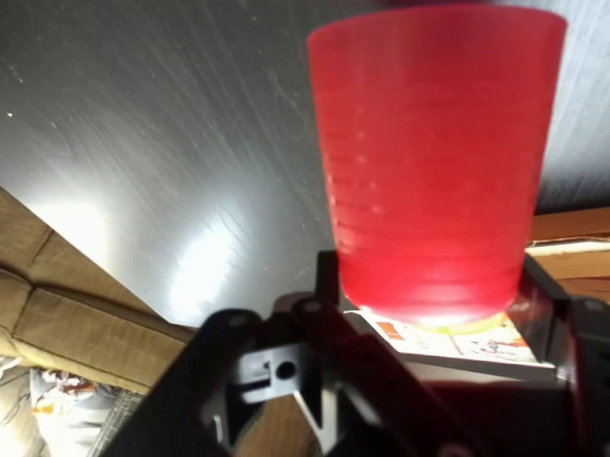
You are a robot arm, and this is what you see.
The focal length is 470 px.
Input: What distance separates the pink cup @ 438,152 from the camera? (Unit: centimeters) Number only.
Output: 10.8
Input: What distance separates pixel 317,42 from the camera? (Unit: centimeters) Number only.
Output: 11.9
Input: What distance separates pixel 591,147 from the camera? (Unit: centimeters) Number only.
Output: 21.1
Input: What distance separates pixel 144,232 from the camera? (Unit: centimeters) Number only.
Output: 41.3
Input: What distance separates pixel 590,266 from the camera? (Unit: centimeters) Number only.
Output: 24.3
